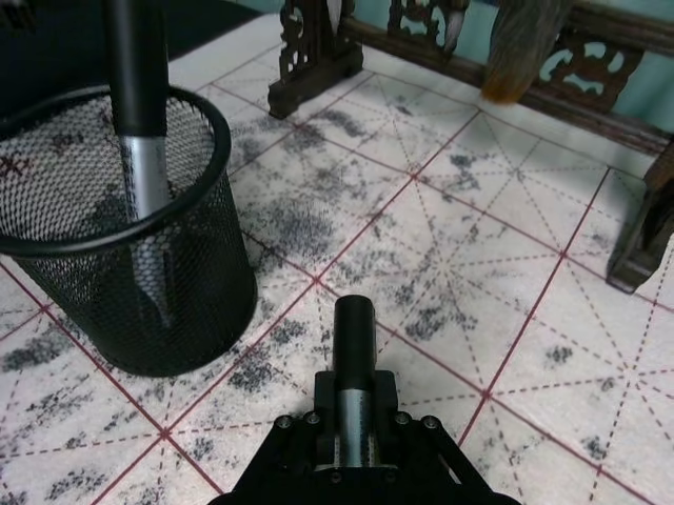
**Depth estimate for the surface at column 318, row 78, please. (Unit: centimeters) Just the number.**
32.1

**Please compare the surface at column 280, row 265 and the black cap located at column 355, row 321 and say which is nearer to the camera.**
black cap located at column 355, row 321

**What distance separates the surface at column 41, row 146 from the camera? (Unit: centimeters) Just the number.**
16.7

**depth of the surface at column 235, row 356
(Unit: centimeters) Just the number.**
19.7

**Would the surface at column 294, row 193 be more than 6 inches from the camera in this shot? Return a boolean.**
True

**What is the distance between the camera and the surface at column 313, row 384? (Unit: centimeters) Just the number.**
18.9

